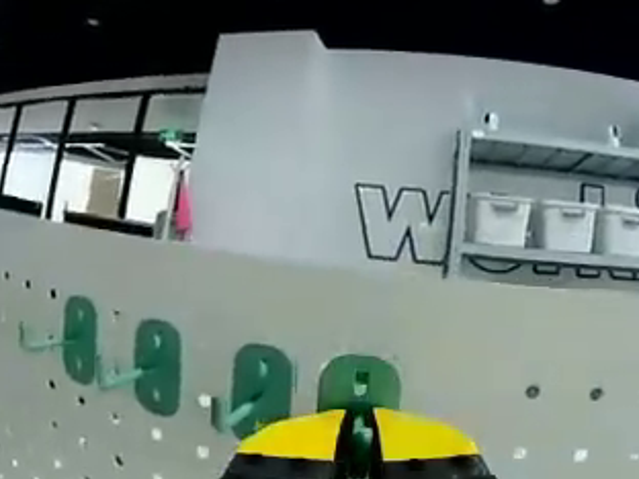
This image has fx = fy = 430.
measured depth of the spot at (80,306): 0.19m.
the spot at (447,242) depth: 2.46m.
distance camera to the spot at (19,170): 4.00m.
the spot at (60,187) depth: 3.85m.
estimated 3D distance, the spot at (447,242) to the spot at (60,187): 3.72m.
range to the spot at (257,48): 2.85m.
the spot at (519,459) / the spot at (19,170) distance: 5.27m.
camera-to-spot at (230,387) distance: 0.17m.
